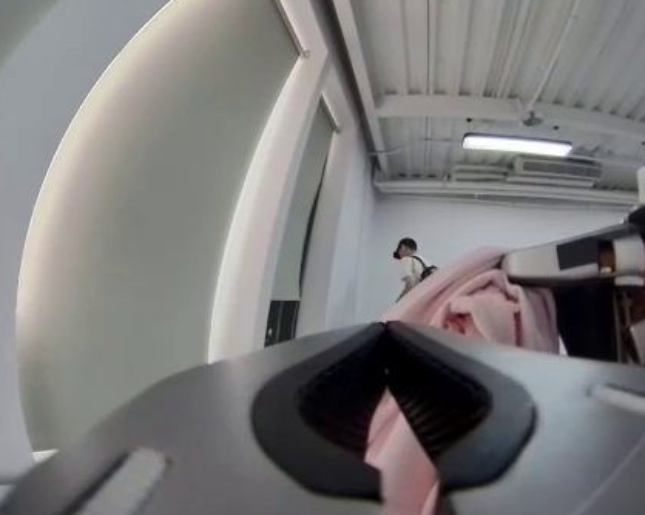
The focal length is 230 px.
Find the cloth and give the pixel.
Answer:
(474,296)

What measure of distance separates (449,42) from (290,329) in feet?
8.003

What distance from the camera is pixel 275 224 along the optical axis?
1.050 m

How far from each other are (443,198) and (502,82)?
1784 mm

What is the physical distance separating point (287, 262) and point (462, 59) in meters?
2.013

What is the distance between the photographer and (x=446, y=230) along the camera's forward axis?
9.037 ft

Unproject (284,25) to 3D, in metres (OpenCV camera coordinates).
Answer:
(-0.312, -1.335, 0.980)

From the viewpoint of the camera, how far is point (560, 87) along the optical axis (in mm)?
912

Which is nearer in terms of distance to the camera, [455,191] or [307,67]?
[307,67]

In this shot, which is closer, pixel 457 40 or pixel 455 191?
pixel 457 40

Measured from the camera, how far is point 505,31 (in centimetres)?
76.6

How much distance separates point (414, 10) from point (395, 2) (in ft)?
0.451

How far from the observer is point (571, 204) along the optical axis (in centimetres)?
202.2

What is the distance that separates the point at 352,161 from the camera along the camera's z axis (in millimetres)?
1948

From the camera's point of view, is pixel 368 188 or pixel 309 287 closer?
pixel 309 287

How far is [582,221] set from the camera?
6.342 feet

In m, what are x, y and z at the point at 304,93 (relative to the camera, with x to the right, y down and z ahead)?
(-0.142, -0.921, 1.132)

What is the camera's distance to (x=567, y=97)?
96.8 centimetres
